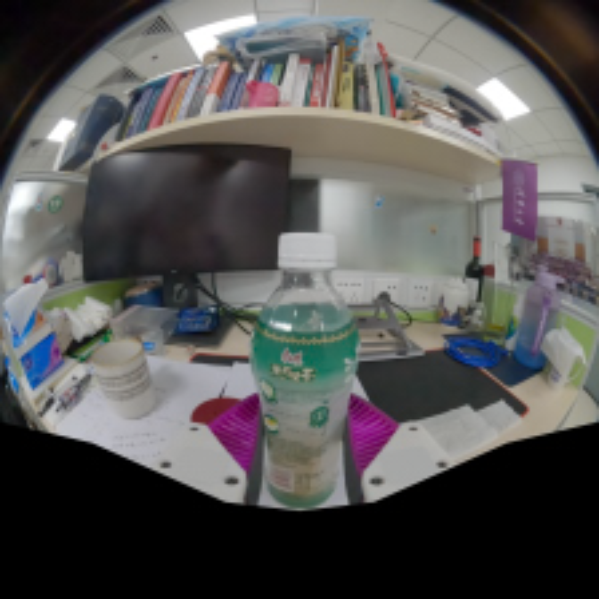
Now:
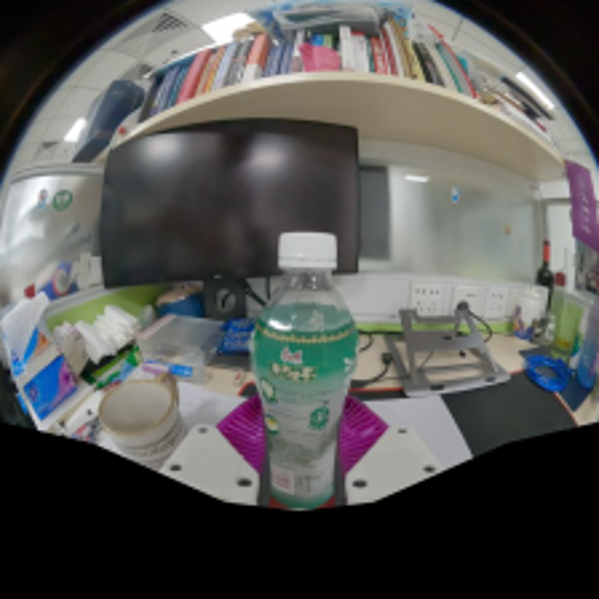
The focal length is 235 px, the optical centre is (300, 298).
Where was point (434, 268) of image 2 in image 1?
[357, 265]
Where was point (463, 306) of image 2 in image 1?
[384, 296]
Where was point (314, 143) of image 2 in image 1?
[254, 163]
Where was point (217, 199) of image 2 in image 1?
[176, 209]
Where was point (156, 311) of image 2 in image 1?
[124, 303]
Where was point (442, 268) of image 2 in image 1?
[365, 265]
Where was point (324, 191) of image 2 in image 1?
[259, 203]
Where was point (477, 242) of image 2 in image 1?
[400, 241]
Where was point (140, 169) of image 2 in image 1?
[117, 182]
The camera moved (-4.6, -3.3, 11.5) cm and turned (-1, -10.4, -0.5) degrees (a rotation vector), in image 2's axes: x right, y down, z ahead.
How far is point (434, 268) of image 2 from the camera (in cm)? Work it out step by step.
Same point in image 1: (357, 265)
Lens distortion: too large to triangulate
Depth by eye ≈ 50.7 cm
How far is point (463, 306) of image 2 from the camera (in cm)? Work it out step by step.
Same point in image 1: (384, 296)
Lens distortion: too large to triangulate
Depth by eye ≈ 46.0 cm
